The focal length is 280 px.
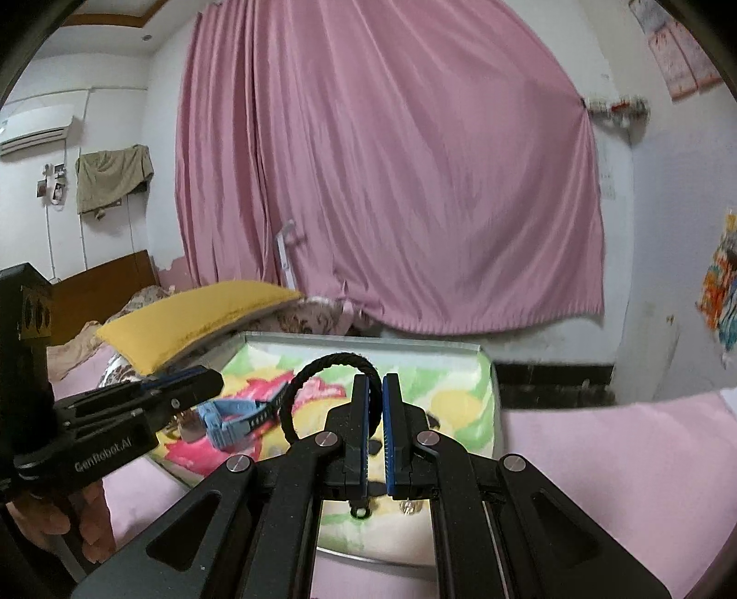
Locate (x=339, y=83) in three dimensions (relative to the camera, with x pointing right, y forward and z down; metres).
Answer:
(-0.147, 1.025, -1.085)

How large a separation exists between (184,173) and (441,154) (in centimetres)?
165.6

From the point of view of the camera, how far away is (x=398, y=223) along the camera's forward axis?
1.23 m

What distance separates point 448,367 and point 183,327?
0.59m

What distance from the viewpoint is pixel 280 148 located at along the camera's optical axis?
1.28 m

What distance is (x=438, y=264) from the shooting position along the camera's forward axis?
1.22 m

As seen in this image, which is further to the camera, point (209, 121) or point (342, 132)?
point (209, 121)

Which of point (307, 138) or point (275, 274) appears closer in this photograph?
point (307, 138)

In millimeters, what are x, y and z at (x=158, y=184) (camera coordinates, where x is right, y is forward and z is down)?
(-1815, 1738, -1087)

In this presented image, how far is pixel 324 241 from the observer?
1.40 meters

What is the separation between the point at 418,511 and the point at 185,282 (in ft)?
7.92

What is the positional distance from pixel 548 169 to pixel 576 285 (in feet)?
1.71

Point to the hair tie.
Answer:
(332, 361)

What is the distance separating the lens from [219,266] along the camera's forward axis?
1.70m

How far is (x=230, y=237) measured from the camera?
5.158 feet

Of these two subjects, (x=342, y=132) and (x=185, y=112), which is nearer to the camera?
(x=342, y=132)

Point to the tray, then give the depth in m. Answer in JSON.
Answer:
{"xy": [369, 343], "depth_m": 0.352}

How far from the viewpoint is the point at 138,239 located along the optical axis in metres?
1.91

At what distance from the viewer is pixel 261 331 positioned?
807 millimetres
